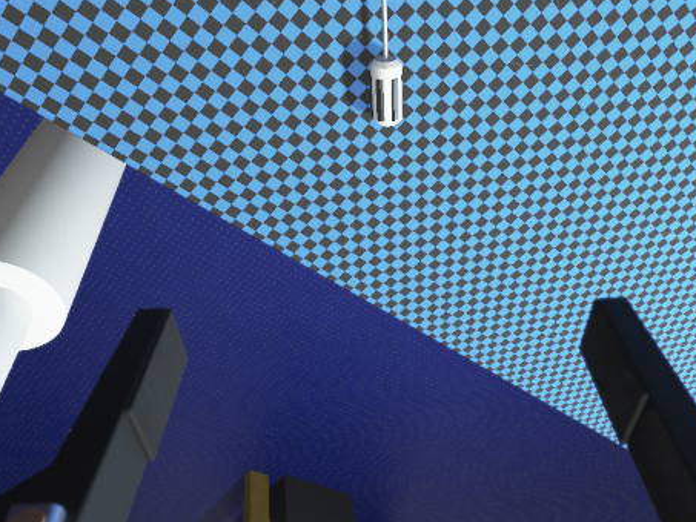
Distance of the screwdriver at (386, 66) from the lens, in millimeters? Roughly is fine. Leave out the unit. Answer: 334
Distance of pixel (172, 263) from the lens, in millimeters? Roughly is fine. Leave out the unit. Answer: 1337
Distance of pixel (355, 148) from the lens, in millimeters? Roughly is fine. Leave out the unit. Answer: 388
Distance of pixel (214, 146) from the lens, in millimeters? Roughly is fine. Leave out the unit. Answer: 374
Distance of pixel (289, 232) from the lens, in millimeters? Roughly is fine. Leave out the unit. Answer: 425
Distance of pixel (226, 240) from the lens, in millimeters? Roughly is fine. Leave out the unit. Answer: 1316
